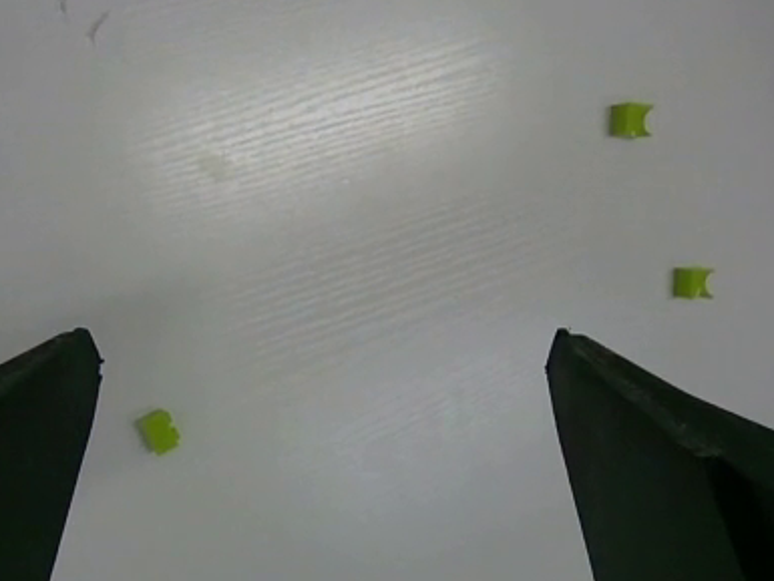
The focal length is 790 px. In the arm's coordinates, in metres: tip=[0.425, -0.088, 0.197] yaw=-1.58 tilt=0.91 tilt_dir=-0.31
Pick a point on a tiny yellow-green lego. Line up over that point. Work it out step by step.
Tiny yellow-green lego: pixel (157, 431)
Where the gripper would land: (179, 290)
Offset right in the picture ≈ -0.009 m
Offset up in the picture ≈ -0.057 m
Picture right, in the arm's axes = (cos(yaw), sin(yaw)) = (cos(-1.58), sin(-1.58)) = (-0.009, -1.000)
Picture up, in the arm's axes = (-sin(yaw), cos(yaw)) = (1.000, -0.009)
Move = offset right · picture right + offset up · picture up = -0.009 · (-0.009, -1.000) + (-0.057) · (1.000, -0.009) = (-0.057, 0.010) m
Goal = tip + move = (0.425, -0.088) + (-0.057, 0.010) = (0.368, -0.078) m
Length of the move = √((-0.057)² + 0.010²) = 0.058 m
Already lined up (within 0.02 m)? 0.058 ≥ 0.02, so no
